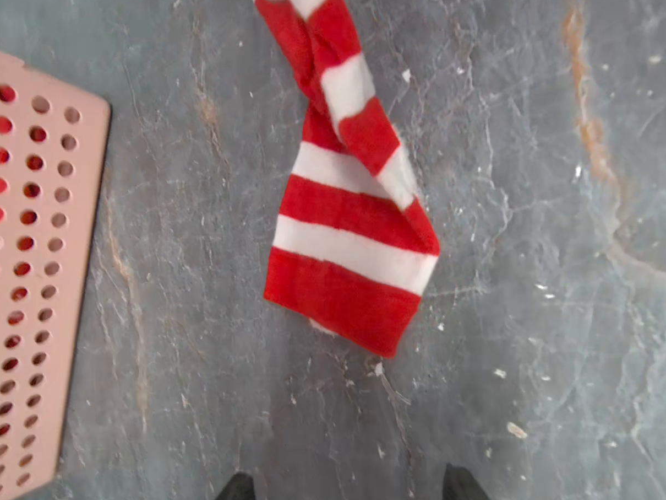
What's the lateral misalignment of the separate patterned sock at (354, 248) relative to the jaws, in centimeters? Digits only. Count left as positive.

-0.3

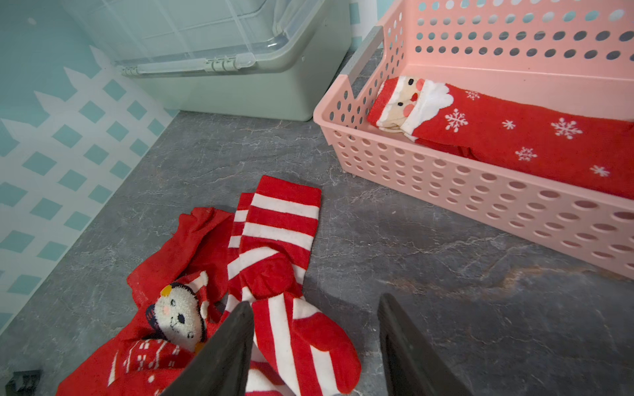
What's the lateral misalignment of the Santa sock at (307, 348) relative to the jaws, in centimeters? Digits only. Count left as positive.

+0.5

